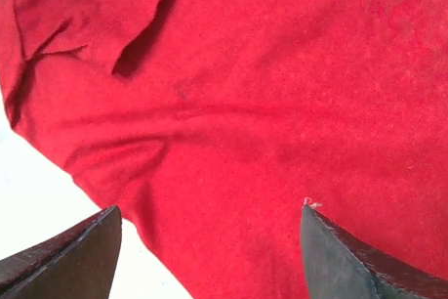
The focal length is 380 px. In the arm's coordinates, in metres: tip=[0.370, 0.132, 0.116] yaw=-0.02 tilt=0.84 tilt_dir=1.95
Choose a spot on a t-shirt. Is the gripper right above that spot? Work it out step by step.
T-shirt: pixel (218, 83)
Going straight down, the gripper lands at: (278, 180)
Offset right in the picture: about -0.041 m
Offset up in the picture: about 0.061 m
Picture right, in the arm's axes = (cos(yaw), sin(yaw)) = (cos(-0.02), sin(-0.02)) = (1.000, -0.020)
Picture up, in the arm's axes = (-sin(yaw), cos(yaw)) = (0.020, 1.000)
Move = offset right * picture right + offset up * picture up = -0.041 * (1.000, -0.020) + 0.061 * (0.020, 1.000) = (-0.040, 0.062) m
Goal = tip + move = (0.370, 0.132) + (-0.040, 0.062) = (0.330, 0.194) m
Length of the move = sqrt((-0.040)^2 + 0.062^2) = 0.074 m
Lined up (within 0.02 m)? 0.074 >= 0.02, so no
